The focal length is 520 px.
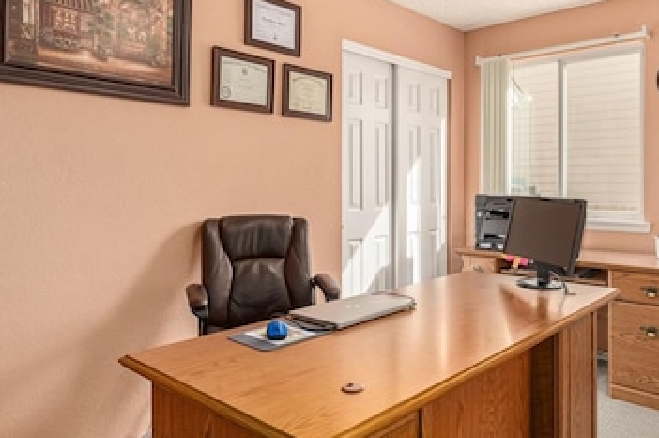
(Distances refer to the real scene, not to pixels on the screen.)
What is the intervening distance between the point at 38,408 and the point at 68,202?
846 mm

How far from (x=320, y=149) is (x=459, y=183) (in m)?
1.63

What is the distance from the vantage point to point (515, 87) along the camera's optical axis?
4.12 metres

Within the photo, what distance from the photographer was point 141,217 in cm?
263

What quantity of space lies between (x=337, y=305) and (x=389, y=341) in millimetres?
389

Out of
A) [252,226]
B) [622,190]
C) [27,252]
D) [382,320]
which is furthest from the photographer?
[622,190]

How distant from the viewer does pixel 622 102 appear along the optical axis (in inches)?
137

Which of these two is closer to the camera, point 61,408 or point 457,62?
point 61,408

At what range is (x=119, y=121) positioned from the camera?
253 centimetres

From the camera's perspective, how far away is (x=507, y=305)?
1963mm

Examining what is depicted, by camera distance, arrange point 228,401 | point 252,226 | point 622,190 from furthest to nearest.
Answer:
point 622,190, point 252,226, point 228,401

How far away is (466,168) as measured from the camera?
449 cm

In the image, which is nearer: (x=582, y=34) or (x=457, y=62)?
(x=582, y=34)

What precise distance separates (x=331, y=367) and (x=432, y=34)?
134 inches

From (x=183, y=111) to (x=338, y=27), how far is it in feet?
4.16

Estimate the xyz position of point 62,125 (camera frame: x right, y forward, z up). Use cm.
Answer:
(-110, 238, 41)

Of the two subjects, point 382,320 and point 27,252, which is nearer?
point 382,320

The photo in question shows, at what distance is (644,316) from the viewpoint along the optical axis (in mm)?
2820

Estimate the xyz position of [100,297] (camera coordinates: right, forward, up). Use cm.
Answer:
(-99, 253, -34)

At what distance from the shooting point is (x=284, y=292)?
280 centimetres

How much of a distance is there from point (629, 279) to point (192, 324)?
96.2 inches

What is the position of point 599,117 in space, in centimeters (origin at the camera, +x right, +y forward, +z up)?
(203, 361, 76)

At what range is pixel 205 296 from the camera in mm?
2467
